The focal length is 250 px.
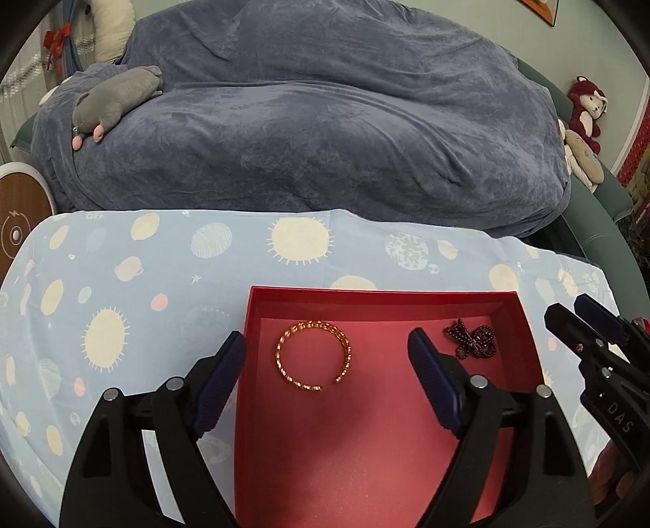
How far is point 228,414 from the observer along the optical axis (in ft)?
0.500

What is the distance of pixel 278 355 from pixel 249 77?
102.5 centimetres

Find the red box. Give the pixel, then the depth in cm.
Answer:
(382,297), 18.0 cm

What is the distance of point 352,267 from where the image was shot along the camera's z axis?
24.7 cm

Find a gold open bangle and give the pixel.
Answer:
[314,356]

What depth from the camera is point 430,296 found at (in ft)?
0.598

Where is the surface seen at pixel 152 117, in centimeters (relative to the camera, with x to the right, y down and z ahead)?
(-54.4, -45.8, 54.2)

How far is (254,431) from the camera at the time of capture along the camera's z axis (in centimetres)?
14.6

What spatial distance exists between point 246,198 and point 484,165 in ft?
2.459

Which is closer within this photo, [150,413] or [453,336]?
[150,413]

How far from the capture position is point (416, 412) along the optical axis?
166mm

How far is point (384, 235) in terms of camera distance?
0.904ft

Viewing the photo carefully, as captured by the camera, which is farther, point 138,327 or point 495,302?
point 495,302

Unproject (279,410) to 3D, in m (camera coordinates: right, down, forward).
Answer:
(-0.034, 0.108, 0.159)

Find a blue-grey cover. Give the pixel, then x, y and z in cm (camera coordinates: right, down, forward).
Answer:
[325,134], at (0.0, -33.3, 58.4)

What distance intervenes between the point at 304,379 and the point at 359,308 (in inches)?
2.73

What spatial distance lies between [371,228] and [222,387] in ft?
0.768

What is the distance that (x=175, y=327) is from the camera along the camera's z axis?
0.186m

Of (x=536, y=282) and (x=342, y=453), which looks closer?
(x=342, y=453)

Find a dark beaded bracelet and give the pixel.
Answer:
[471,344]

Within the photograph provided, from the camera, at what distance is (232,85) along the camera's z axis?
0.748 m

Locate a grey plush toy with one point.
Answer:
(114, 102)
